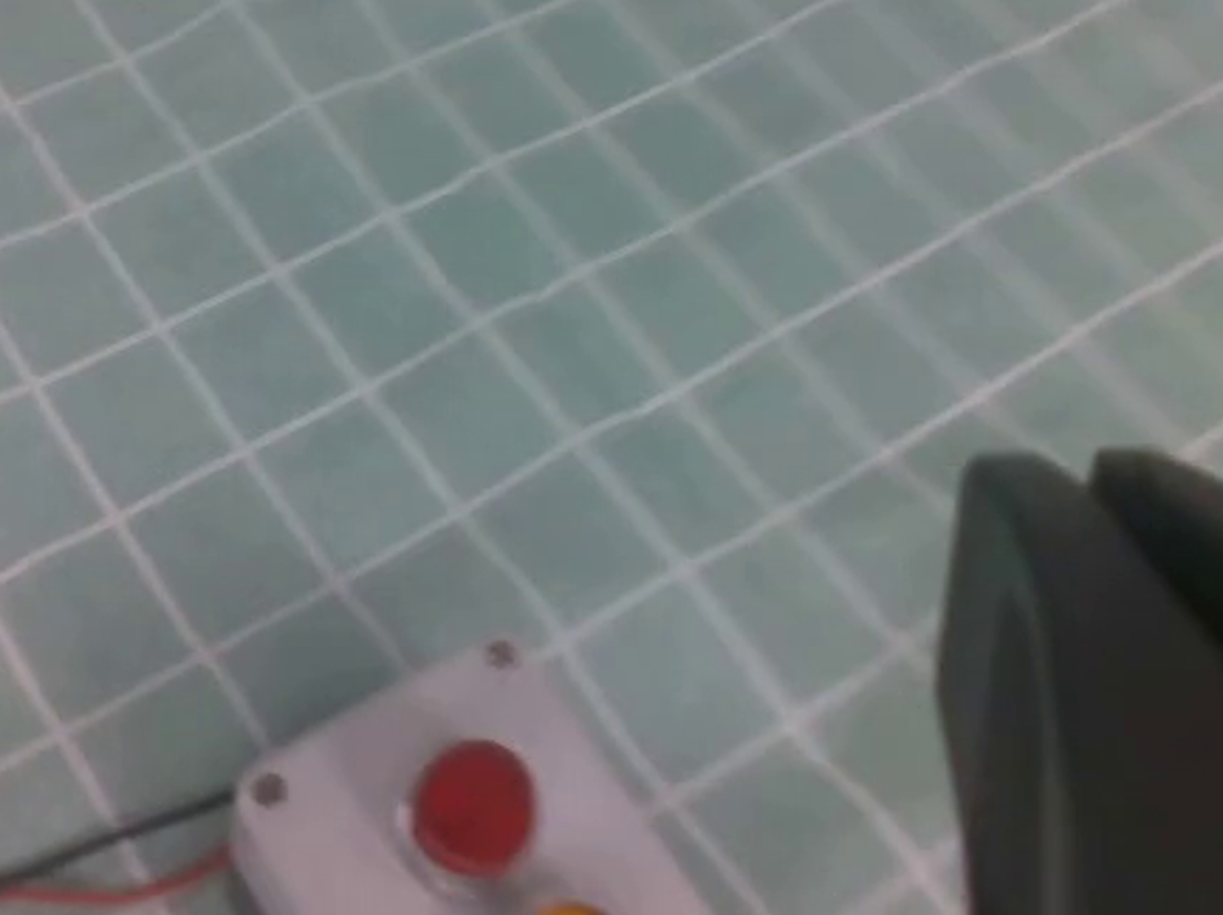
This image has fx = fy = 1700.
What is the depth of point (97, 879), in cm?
39.5
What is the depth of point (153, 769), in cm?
41.0
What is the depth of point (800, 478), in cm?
47.7
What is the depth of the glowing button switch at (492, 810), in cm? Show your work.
Physical size ≈ 2.4 cm
Opposite edges: (413, 810), (535, 810)
Size in the image = 535 - 413 = 122 px
Distance = focal length * physical size / size in the image = 1700 * 2.4 / 122 = 33.4 cm
